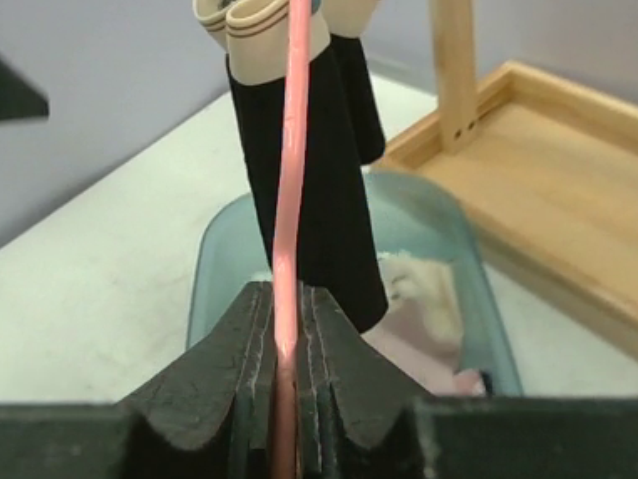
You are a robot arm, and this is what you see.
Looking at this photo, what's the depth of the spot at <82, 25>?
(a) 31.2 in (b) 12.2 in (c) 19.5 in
(a)
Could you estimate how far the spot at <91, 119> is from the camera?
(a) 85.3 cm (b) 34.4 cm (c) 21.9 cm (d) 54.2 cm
(a)
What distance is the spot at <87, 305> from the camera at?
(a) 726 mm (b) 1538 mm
(a)
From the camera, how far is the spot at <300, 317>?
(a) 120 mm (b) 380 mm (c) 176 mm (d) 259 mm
(a)
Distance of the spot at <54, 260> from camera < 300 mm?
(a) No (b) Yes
(a)
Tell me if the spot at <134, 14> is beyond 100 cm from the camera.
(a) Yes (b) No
(b)
